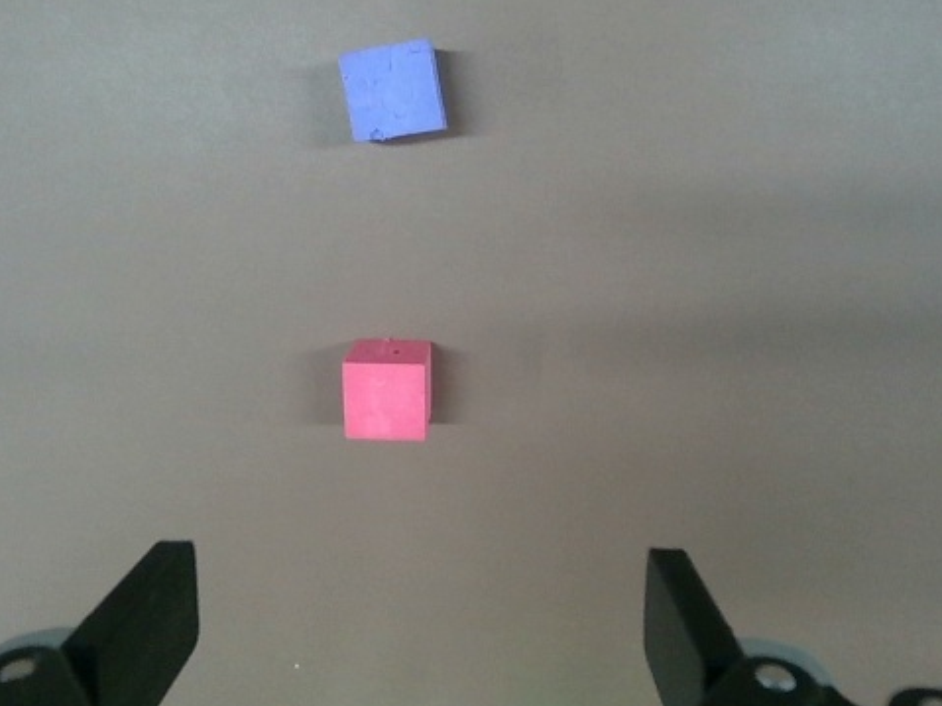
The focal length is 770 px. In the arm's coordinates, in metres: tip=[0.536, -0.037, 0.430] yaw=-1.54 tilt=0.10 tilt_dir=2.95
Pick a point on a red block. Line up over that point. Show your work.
Red block: pixel (386, 390)
Going straight down, the gripper lands at: (469, 279)
Error right in the image ~ -0.061 m
Error up in the image ~ -0.072 m
Image right, in the arm's axes = (cos(yaw), sin(yaw)) = (cos(-1.54), sin(-1.54)) = (0.031, -1.000)
Image up, in the arm's axes = (-sin(yaw), cos(yaw)) = (1.000, 0.031)
Move = error right * image right + error up * image up = -0.061 * (0.031, -1.000) + (-0.072) * (1.000, 0.031) = (-0.074, 0.059) m
Goal = tip + move = (0.536, -0.037) + (-0.074, 0.059) = (0.462, 0.022) m
Distance to move = sqrt((-0.074)**2 + 0.059**2) = 0.095 m
Already lined up (within 0.02 m)? 0.095 >= 0.02, so no
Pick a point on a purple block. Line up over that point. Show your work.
Purple block: pixel (390, 89)
Going straight down, the gripper lands at: (469, 279)
Error right in the image ~ -0.049 m
Error up in the image ~ 0.139 m
Image right, in the arm's axes = (cos(yaw), sin(yaw)) = (cos(-1.54), sin(-1.54)) = (0.031, -1.000)
Image up, in the arm's axes = (-sin(yaw), cos(yaw)) = (1.000, 0.031)
Move = error right * image right + error up * image up = -0.049 * (0.031, -1.000) + 0.139 * (1.000, 0.031) = (0.137, 0.053) m
Goal = tip + move = (0.536, -0.037) + (0.137, 0.053) = (0.673, 0.016) m
Distance to move = sqrt(0.137**2 + 0.053**2) = 0.147 m
Already lined up (within 0.02 m)? 0.147 >= 0.02, so no
